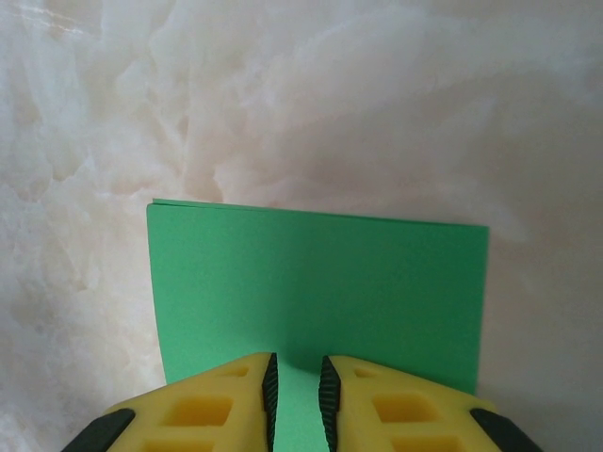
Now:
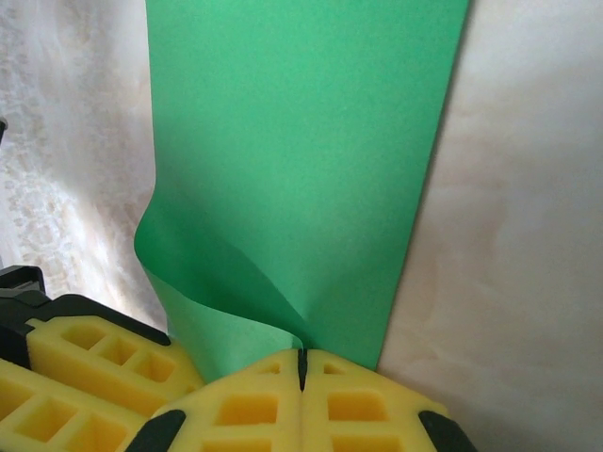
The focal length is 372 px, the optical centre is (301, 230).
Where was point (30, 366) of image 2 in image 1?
out of view
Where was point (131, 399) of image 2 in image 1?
out of view
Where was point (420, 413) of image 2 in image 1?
on the gripper
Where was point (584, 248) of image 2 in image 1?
out of view
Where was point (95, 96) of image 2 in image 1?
[93, 336]
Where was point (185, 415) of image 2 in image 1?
on the gripper
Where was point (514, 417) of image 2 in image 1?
out of view
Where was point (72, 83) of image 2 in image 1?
[60, 318]
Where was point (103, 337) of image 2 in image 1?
out of view
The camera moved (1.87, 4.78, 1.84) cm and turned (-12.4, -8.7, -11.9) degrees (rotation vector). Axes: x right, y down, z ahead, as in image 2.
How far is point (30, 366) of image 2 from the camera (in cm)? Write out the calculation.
In image 1: out of view, so can't triangulate
Depth ~ 10.2 cm
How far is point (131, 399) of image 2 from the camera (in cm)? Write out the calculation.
In image 1: out of view, so can't triangulate
Depth ~ 10.0 cm
